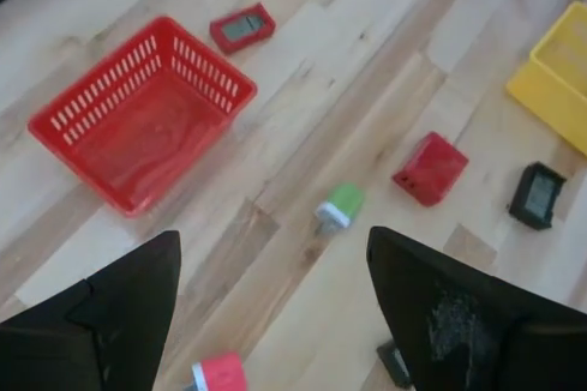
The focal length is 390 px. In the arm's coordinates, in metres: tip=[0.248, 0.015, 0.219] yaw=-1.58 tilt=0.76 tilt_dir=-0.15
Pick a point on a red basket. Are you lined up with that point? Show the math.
Red basket: at (136, 120)
Spot straight below the gripper: (220, 312)
Gap right in the picture ≈ -0.085 m
Gap up in the picture ≈ 0.169 m
Picture right, in the arm's axes = (cos(yaw), sin(yaw)) = (cos(-1.58), sin(-1.58)) = (-0.009, -1.000)
Picture up, in the arm's axes = (-sin(yaw), cos(yaw)) = (1.000, -0.009)
Move = gap right × picture right + gap up × picture up = -0.085 × (-0.009, -1.000) + 0.169 × (1.000, -0.009) = (0.170, 0.083) m
Target = tip + move = (0.248, 0.015) + (0.170, 0.083) = (0.418, 0.098) m
Length of the move = √(0.170² + 0.083²) = 0.189 m
Lined up (within 0.02 m)? 0.189 ≥ 0.02, so no
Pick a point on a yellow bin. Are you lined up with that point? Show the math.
Yellow bin: at (583, 103)
Spot straight below the gripper: (220, 312)
Gap right in the picture ≈ 0.348 m
Gap up in the picture ≈ 0.188 m
Picture right, in the arm's axes = (cos(yaw), sin(yaw)) = (cos(-1.58), sin(-1.58)) = (-0.009, -1.000)
Picture up, in the arm's axes = (-sin(yaw), cos(yaw)) = (1.000, -0.009)
Move = gap right × picture right + gap up × picture up = 0.348 × (-0.009, -1.000) + 0.188 × (1.000, -0.009) = (0.185, -0.350) m
Target = tip + move = (0.248, 0.015) + (0.185, -0.350) = (0.433, -0.335) m
Length of the move = √(0.185² + (-0.350)²) = 0.396 m
Lined up (within 0.02 m)? 0.396 ≥ 0.02, so no
